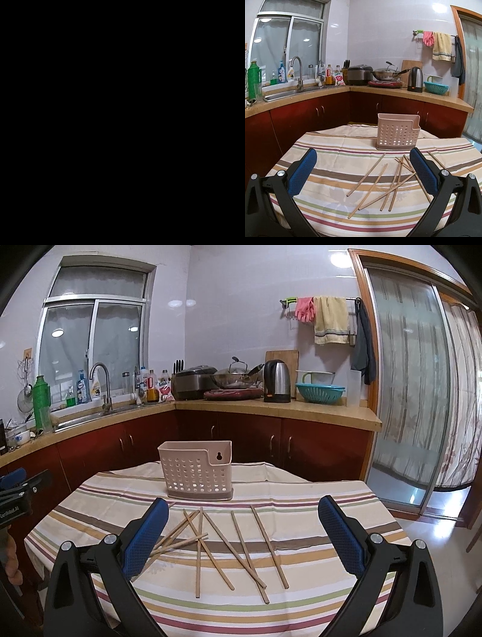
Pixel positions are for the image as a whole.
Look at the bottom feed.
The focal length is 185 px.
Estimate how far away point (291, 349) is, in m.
1.158
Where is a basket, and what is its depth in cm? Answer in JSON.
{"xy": [196, 469], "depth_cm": 44.2}
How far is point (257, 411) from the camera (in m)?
0.812
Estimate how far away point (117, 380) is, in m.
1.327
